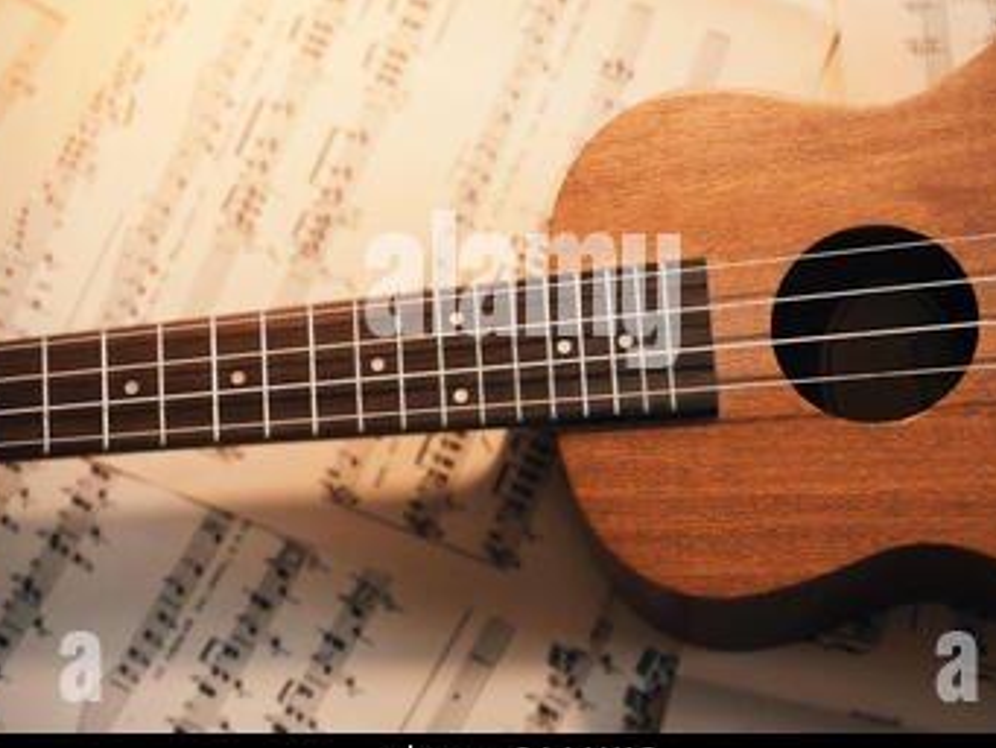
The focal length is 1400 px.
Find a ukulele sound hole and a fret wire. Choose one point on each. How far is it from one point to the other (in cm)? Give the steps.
Ukulele sound hole: pixel (860, 319), depth ≈ 42.5 cm
Fret wire: pixel (667, 337), depth ≈ 39.1 cm
Difference across the image ≈ 6.2 cm
Depth difference = 42.5 − 39.1 = 3.4 cm
Distance = √(difference across the image² + depth difference²) = √(6.2² + 3.4²) = 7.1 cm
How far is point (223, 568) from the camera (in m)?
0.468
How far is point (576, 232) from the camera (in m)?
0.401
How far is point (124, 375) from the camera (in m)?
0.411
